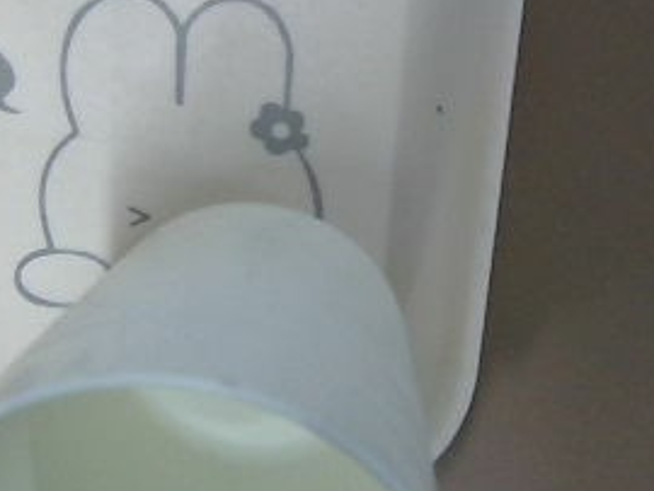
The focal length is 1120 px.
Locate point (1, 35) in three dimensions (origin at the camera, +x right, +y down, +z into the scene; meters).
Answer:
(-0.059, -0.038, 0.203)

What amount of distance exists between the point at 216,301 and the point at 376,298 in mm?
44

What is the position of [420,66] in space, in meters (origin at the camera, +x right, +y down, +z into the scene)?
(0.017, -0.033, 0.202)

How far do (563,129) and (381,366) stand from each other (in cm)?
6.3

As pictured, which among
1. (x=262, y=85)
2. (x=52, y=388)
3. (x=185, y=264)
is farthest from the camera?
(x=262, y=85)

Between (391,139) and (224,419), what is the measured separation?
0.214 ft

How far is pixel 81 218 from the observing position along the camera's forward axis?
0.708 ft

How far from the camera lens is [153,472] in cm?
21.2

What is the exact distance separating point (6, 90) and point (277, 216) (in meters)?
0.06

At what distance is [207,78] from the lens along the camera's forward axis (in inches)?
8.06

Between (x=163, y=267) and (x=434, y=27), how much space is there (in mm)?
64

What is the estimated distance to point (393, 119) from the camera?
0.21 metres

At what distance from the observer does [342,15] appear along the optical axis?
199 millimetres

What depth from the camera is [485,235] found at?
208 mm

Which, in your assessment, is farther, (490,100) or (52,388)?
(490,100)

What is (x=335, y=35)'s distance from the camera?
0.20 metres

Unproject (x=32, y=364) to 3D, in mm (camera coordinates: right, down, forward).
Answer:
(-40, 16, 154)

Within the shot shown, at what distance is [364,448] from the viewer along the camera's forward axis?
0.14 meters

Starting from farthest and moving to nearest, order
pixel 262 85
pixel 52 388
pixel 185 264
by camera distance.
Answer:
pixel 262 85 → pixel 185 264 → pixel 52 388

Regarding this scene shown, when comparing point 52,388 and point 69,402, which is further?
point 69,402

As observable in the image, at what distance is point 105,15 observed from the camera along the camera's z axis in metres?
0.20

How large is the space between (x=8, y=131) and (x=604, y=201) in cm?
11.3
